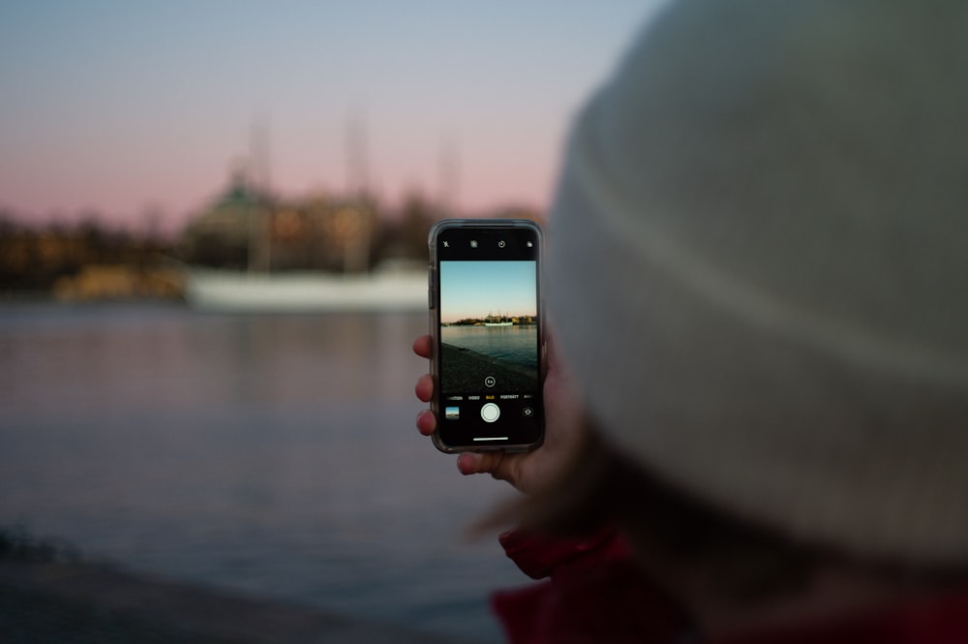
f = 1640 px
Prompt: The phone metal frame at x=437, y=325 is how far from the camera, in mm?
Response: 1045

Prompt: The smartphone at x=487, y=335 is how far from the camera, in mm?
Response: 1044

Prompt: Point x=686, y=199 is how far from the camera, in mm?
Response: 642

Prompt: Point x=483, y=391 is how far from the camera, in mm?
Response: 1044

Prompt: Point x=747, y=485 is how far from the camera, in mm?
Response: 636

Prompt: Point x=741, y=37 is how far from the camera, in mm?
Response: 642

